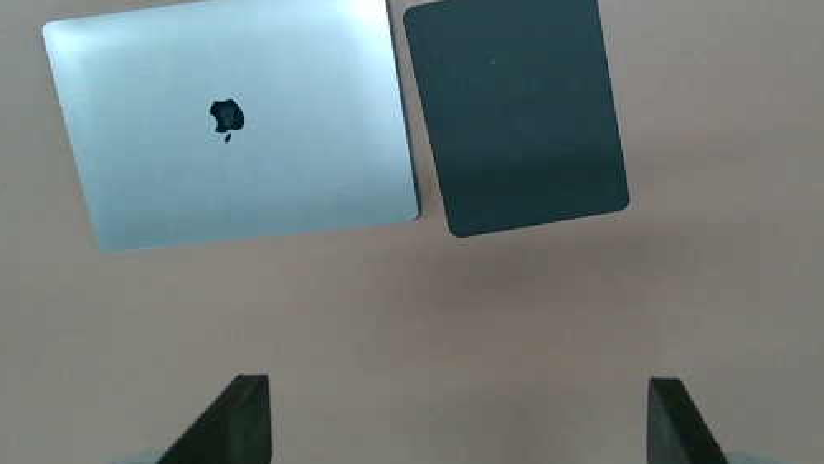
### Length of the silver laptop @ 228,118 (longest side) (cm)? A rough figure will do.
30 cm

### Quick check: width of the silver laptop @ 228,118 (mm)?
208 mm

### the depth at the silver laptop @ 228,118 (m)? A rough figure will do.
0.55 m

